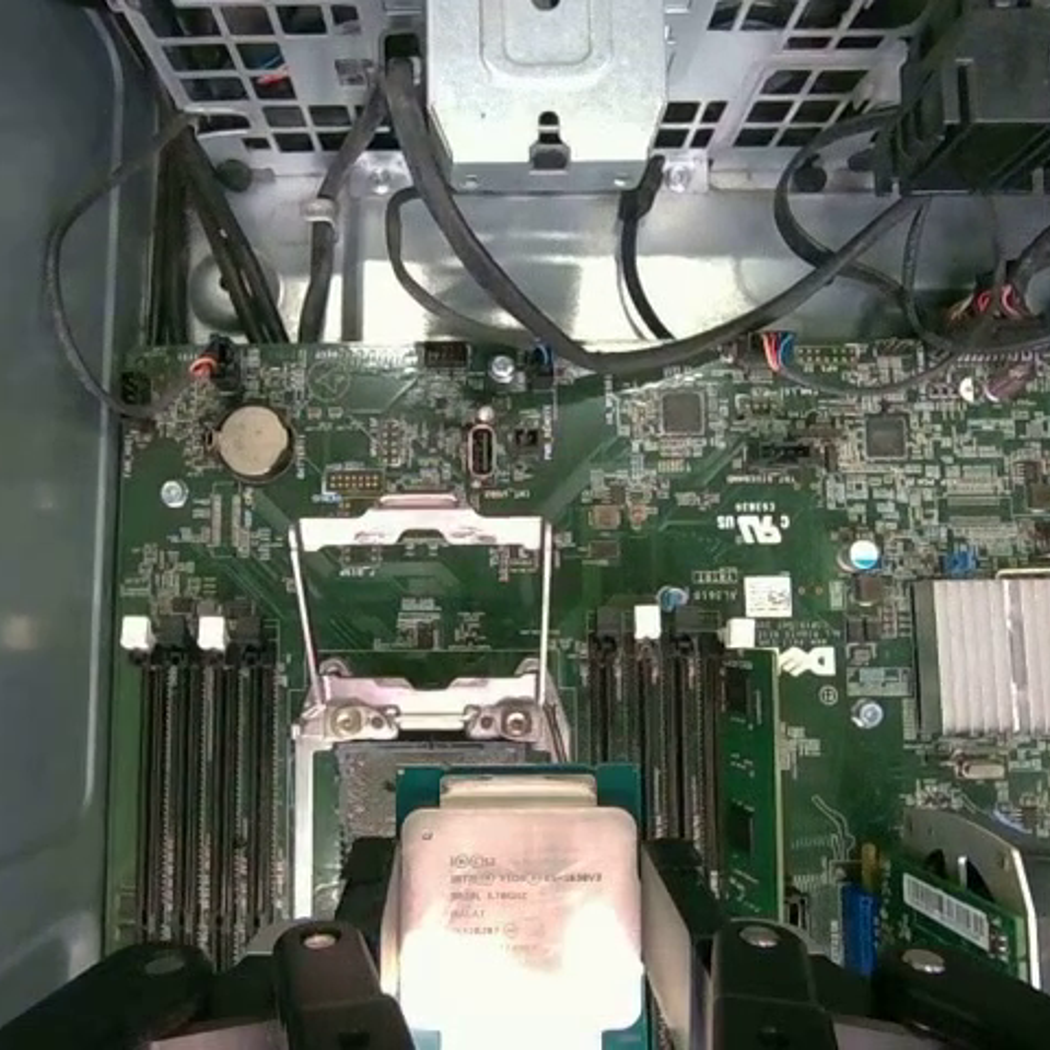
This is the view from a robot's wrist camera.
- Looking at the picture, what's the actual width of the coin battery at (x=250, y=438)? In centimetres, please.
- 2.4 centimetres
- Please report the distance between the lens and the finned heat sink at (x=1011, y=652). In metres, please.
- 0.230 metres
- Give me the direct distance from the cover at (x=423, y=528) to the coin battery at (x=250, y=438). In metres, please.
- 0.055 metres
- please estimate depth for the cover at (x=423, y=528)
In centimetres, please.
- 24.6 centimetres
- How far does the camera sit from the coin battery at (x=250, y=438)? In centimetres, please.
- 24.5 centimetres
